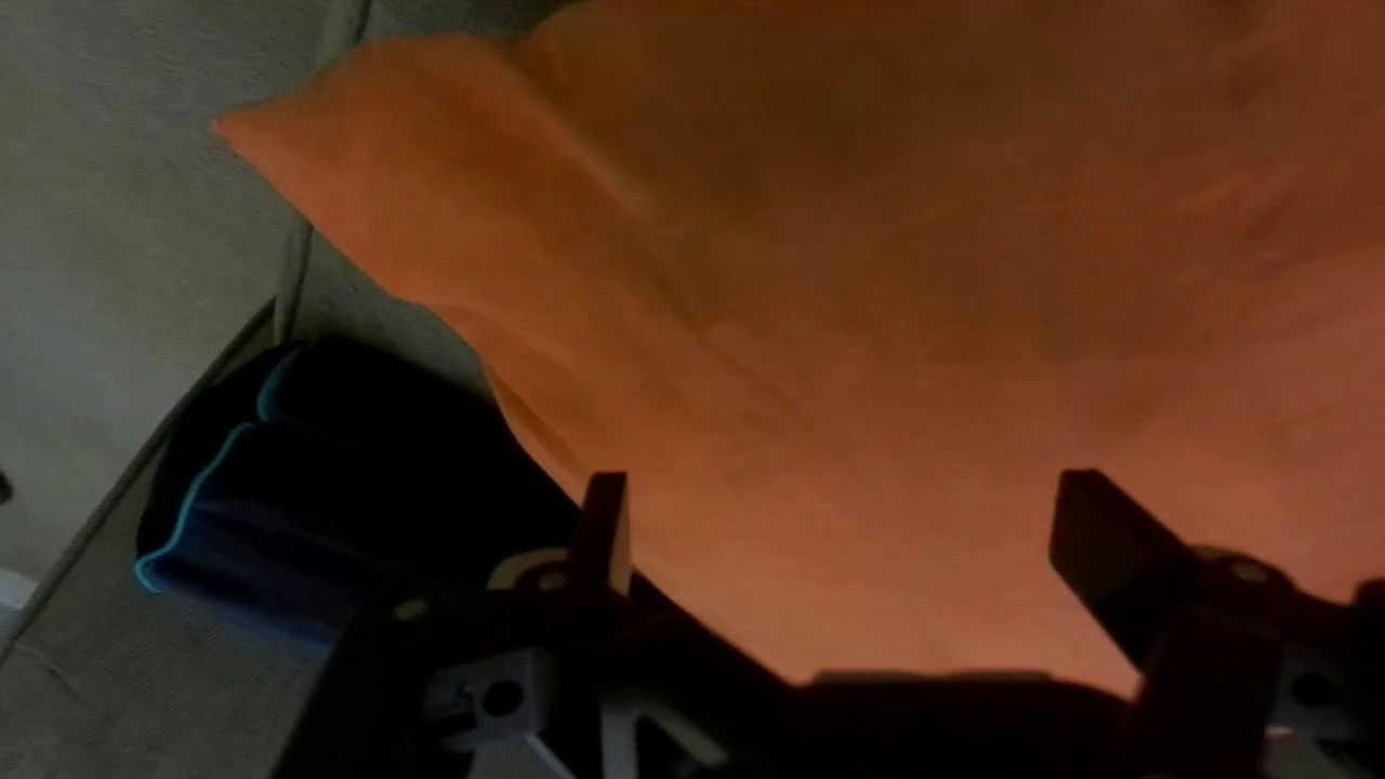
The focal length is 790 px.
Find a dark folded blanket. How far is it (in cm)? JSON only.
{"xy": [324, 510], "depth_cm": 42.7}
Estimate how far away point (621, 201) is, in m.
0.182
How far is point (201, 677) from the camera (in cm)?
51.2
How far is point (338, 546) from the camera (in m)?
0.423
